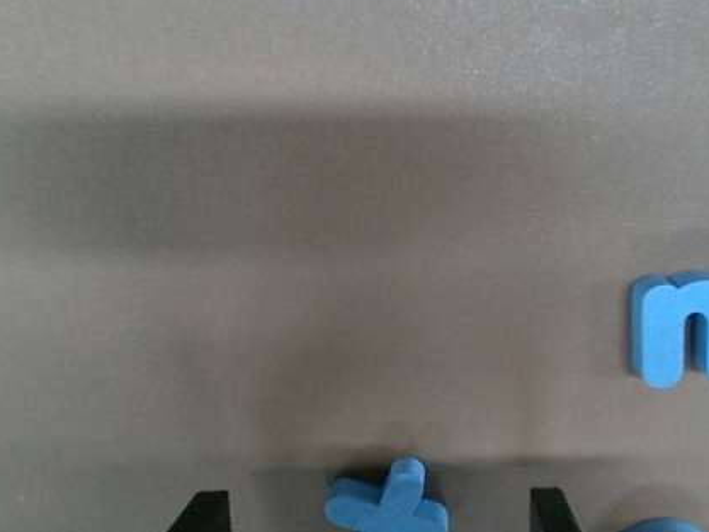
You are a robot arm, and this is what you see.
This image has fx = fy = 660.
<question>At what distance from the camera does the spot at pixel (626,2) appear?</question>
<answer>approximately 0.125 meters</answer>
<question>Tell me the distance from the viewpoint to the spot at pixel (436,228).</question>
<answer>approximately 0.141 meters</answer>
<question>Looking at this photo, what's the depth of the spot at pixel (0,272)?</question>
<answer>approximately 0.154 meters</answer>
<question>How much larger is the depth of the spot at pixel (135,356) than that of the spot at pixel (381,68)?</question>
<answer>approximately 0.023 meters</answer>
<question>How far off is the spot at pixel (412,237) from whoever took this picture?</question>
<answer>approximately 0.142 meters</answer>
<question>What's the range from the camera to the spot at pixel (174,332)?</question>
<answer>approximately 0.154 meters</answer>
